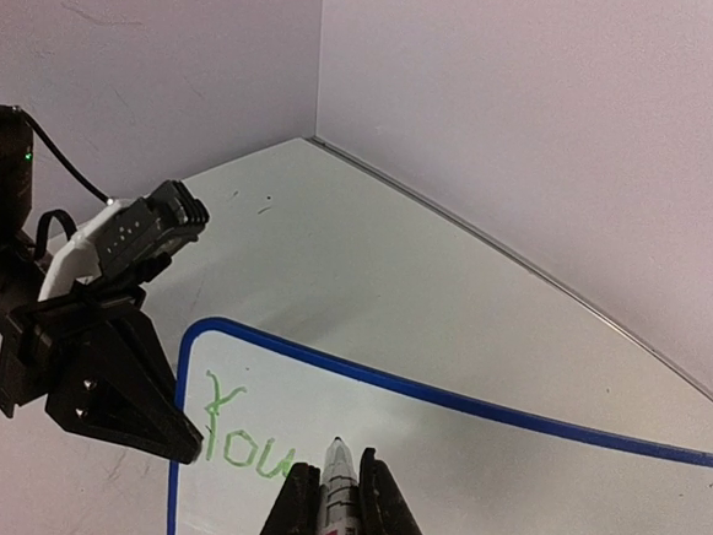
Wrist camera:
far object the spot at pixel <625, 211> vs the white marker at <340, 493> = spot at pixel <625, 211>
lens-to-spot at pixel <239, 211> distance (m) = 0.568
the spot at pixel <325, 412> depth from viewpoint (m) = 0.171
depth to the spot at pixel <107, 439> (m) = 0.183
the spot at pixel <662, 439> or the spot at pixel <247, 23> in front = spot at pixel <662, 439>
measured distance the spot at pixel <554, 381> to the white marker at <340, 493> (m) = 0.395
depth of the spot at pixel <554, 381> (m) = 0.404
